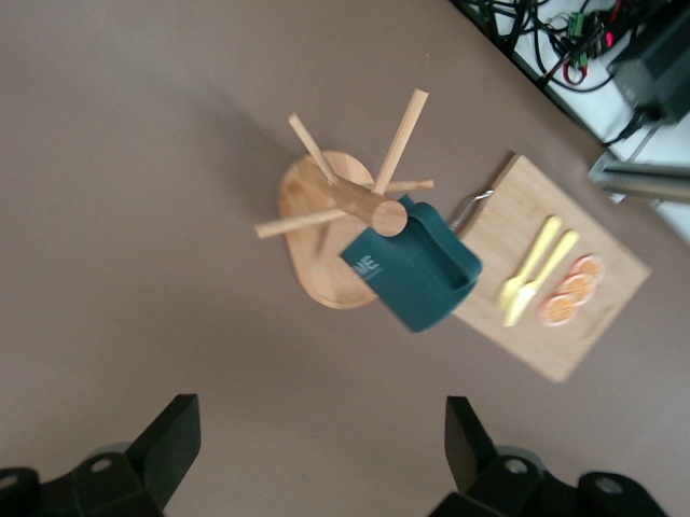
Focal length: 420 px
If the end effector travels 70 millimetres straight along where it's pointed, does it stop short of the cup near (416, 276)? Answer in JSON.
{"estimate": true}
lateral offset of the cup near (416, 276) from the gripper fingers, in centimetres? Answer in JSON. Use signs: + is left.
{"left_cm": -6.4}
